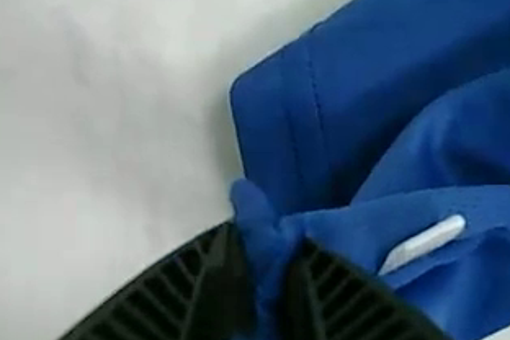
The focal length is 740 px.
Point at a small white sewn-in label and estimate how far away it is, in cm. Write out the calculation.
Location: (447, 231)
Edge pixels: (380, 266), (464, 221)
Span in the image = √((464 - 380)² + (266 - 221)²) = 95 px
Physical span ≈ 1.9 cm
Depth = focal length · physical span / span in the image = 740 · 1.9 / 95 = 14.8 cm
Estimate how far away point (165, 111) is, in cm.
18.3
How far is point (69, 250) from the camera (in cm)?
19.4
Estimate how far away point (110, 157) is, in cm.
18.7
